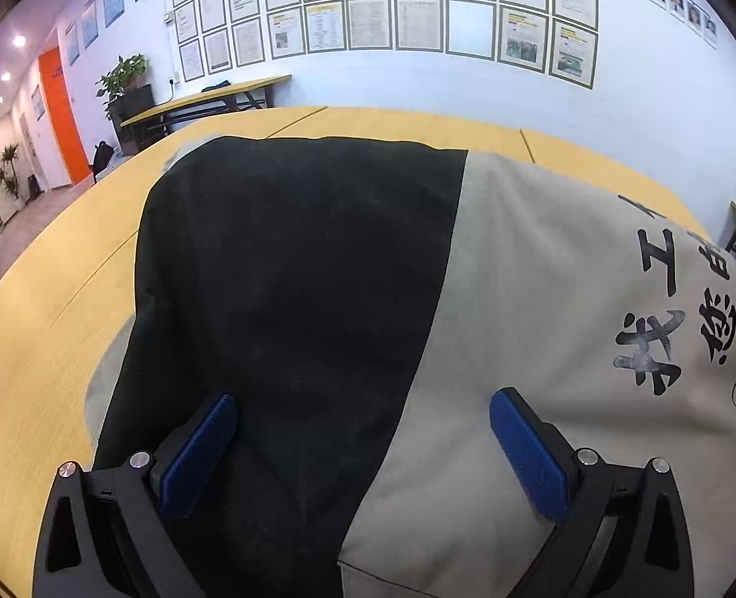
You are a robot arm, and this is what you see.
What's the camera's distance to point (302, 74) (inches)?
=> roughly 52.6 in
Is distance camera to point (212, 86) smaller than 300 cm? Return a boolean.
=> true
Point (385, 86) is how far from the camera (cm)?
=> roughly 127.9 cm
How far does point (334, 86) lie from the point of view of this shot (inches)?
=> roughly 53.1 in
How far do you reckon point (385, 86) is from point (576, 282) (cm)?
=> roughly 158.0 cm
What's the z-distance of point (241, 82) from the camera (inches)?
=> roughly 56.6 in
